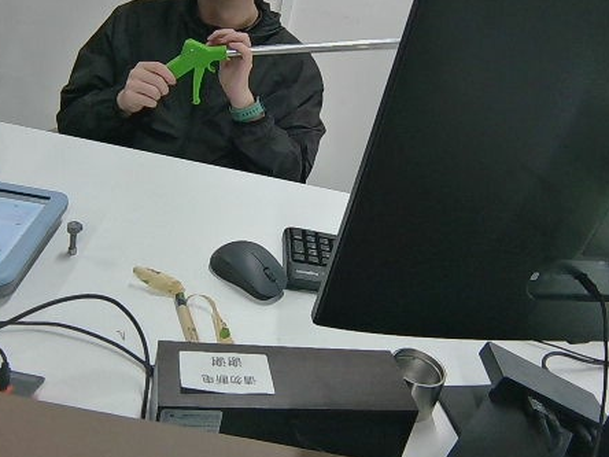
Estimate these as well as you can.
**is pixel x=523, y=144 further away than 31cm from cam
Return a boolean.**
true

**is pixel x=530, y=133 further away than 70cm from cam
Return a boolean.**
false

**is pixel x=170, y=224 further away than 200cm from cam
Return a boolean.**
false

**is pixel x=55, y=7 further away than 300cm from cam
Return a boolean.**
false

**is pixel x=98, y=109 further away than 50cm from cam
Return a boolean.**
true

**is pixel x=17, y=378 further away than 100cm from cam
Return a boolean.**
false

